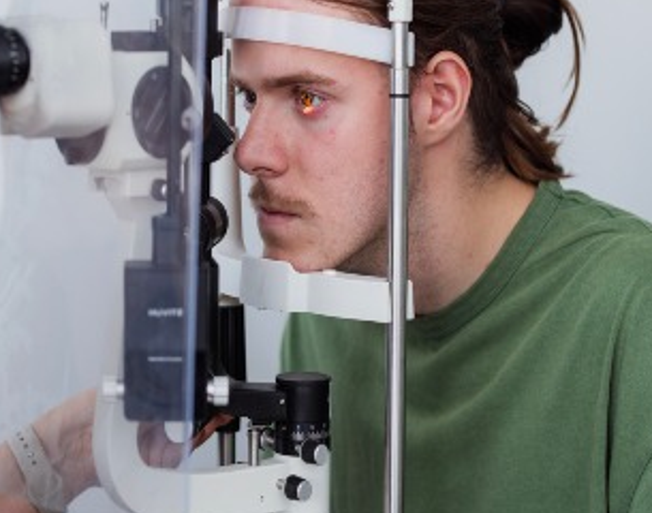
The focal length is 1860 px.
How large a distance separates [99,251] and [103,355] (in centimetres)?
7

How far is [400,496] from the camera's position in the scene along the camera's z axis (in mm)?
1313

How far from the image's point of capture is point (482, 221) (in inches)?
61.0

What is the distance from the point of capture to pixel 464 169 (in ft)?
5.09

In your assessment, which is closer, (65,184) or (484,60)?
(65,184)

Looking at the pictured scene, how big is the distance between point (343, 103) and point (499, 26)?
0.68ft

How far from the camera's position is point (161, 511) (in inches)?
48.7

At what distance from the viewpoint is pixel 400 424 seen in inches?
52.1

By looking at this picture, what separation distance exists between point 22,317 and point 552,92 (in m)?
1.07

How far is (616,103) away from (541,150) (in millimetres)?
720

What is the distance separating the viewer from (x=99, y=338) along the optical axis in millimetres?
1219

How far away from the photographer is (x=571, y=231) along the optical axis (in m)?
1.52

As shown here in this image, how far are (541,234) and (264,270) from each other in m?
0.28

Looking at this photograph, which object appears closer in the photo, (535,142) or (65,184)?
(65,184)

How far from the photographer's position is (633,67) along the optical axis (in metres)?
2.28

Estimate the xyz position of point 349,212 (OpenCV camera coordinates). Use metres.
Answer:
(0.02, -0.03, 1.46)

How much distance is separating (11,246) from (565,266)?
18.7 inches

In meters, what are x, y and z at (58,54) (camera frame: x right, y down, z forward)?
(-0.16, -0.12, 1.12)

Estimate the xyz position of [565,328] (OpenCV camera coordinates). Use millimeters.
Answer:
(187, 56, 1459)

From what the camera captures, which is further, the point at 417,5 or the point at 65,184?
the point at 417,5

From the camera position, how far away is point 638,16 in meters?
2.28
